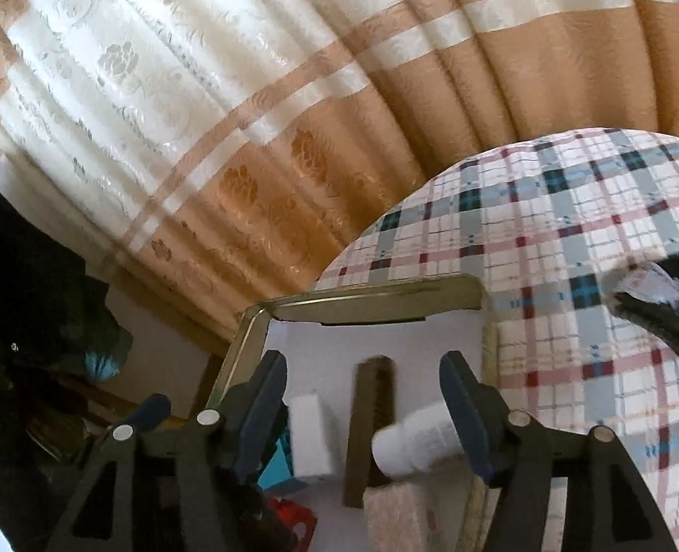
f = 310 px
Which has the larger distance to the camera, the point at <468, 120> or the point at <425, 300>?
The point at <468, 120>.
Which one's further back, the point at <177, 142> or the point at <455, 451>?
The point at <177, 142>.
Let me know whether the point at <566, 390> is farther from the camera than 50 millimeters.
Yes.
what depth is the point at <186, 162> at
No need to be exact.
461 millimeters.
Report the depth value at the point at <460, 31>. No need to be exact.
217 millimeters.
How long would a straight line from the point at <566, 390> to the point at <455, 451> be? No need to be exact.
76 millimeters.
How far is it from the point at <177, 142> over to the point at <468, 120>? No need to be exact.
447 millimeters.
